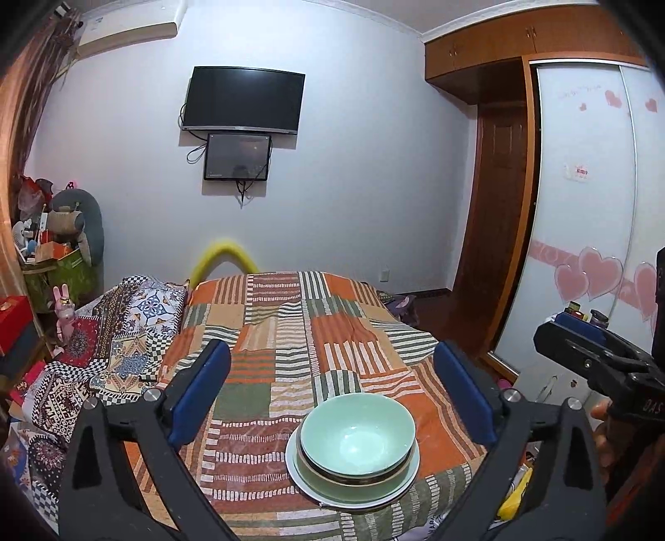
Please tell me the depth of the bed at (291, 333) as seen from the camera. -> 67 centimeters
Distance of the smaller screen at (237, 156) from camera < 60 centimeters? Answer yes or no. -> No
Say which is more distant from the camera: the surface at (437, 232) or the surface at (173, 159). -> The surface at (437, 232)
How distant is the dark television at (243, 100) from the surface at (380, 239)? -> 144 centimeters
